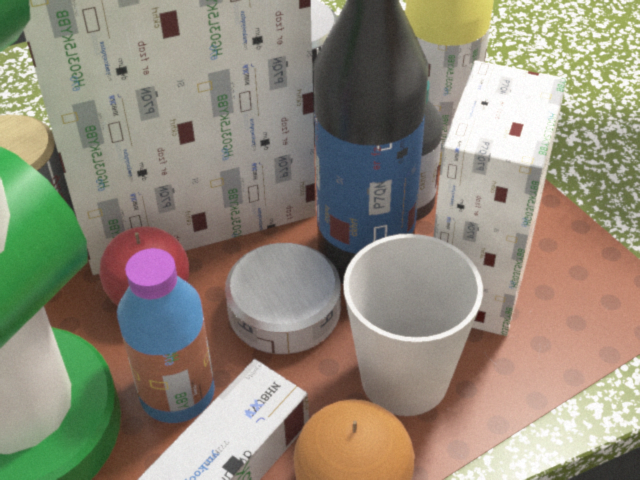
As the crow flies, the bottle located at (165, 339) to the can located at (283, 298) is 12.3 cm.
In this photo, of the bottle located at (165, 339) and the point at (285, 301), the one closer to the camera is the bottle located at (165, 339).
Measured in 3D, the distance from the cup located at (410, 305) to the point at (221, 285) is 15.8 cm.
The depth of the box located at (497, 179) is 63.3 cm.
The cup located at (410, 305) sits 71.0 cm from the camera.
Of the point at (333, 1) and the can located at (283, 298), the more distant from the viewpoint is the point at (333, 1).
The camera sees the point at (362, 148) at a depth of 66.7 cm.
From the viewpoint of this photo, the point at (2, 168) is 55.0 cm away.
